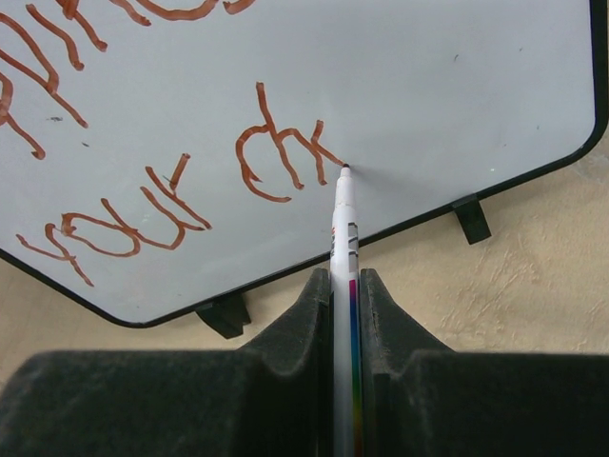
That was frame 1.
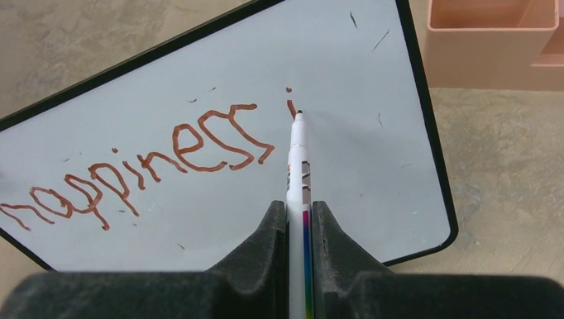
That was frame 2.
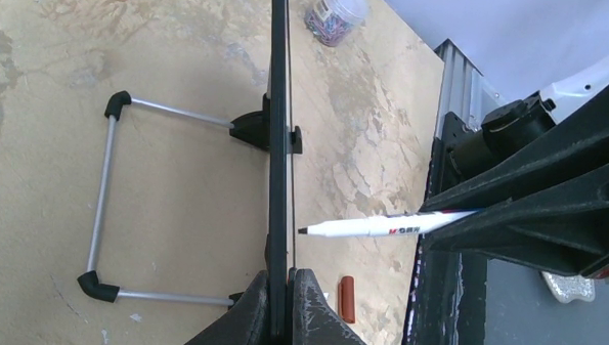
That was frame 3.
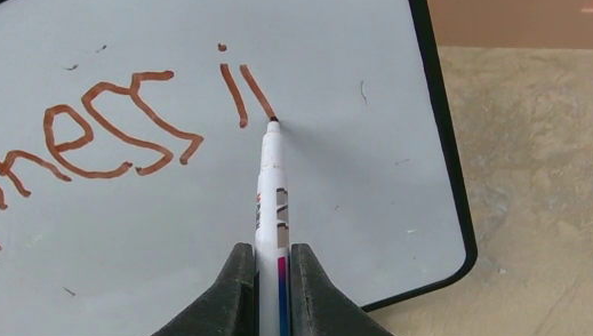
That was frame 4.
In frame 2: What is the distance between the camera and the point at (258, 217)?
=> Approx. 24.4 centimetres.
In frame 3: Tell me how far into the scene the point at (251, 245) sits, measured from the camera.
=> Approx. 36.0 centimetres.
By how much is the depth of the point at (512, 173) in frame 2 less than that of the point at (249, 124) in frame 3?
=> 11.3 centimetres.
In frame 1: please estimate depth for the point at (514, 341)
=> Approx. 21.8 centimetres.
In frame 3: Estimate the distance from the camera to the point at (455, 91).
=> Approx. 72.8 centimetres.
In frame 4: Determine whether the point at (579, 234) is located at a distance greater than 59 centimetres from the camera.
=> No.
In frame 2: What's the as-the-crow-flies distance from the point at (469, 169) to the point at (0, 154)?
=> Approx. 33.7 centimetres.
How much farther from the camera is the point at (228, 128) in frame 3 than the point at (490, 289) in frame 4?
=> 11.8 centimetres.
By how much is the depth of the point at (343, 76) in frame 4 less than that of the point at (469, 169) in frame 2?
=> 11.9 centimetres.
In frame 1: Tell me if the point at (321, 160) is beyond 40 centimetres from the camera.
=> No.
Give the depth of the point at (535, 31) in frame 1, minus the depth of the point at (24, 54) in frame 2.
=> -37.4 centimetres.
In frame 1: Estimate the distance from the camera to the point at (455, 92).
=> Approx. 16.4 centimetres.
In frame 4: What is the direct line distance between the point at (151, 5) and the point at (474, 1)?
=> Approx. 18.8 centimetres.
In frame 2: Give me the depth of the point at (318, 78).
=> Approx. 18.7 centimetres.
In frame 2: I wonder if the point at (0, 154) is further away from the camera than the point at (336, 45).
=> Yes.
